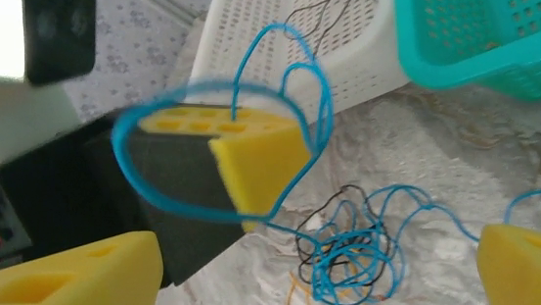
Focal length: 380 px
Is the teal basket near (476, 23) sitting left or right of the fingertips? Right.
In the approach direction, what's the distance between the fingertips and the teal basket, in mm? ~218mm.
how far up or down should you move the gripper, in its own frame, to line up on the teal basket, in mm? Up 2mm.
